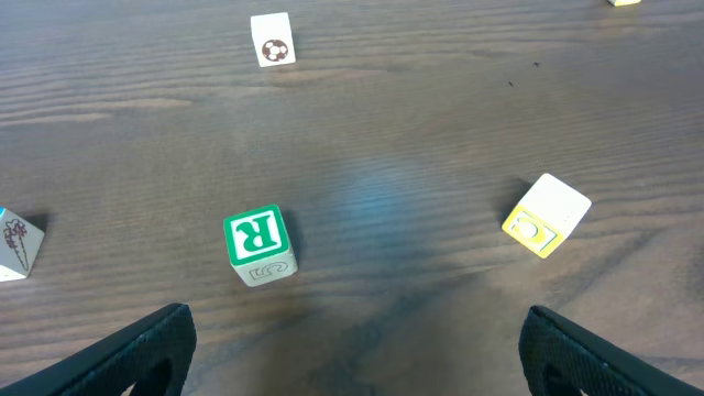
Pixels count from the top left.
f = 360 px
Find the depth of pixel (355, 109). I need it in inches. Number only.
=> 10.9
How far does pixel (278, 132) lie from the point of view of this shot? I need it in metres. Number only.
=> 0.263
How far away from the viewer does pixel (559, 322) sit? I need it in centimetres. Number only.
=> 8.1
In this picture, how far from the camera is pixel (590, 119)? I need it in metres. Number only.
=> 0.269
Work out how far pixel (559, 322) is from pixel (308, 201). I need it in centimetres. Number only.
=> 17.0
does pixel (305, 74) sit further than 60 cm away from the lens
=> Nope
